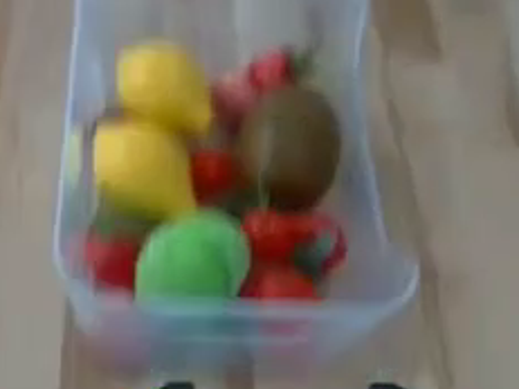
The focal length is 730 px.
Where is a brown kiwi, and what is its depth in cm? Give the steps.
Position in the image: (290, 140)
Endpoints: (263, 100), (325, 193)
Span in the image = √((325 − 263)² + (193 − 100)²) = 112 px
Actual span ≈ 5.4 cm
Depth = focal length × actual span ÷ span in the image = 730 × 5.4 ÷ 112 = 35.2 cm
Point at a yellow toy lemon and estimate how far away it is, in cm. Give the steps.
Position in the image: (165, 95)
Endpoints: (117, 88), (207, 88)
Span in the image = 207 − 117 = 90 px
Actual span ≈ 4.4 cm
Depth = focal length × actual span ÷ span in the image = 730 × 4.4 ÷ 90 = 35.7 cm
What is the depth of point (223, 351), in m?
0.317
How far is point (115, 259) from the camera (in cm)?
32.5
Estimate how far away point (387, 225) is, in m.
0.384
